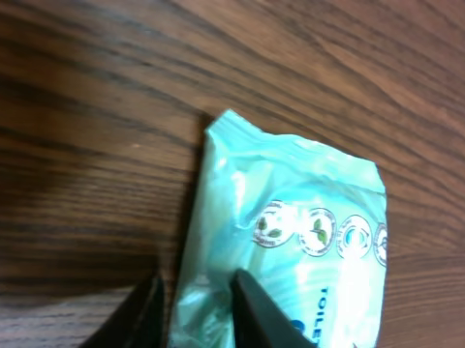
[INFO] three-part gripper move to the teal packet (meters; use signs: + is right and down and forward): (+0.03, -0.02, +0.01)
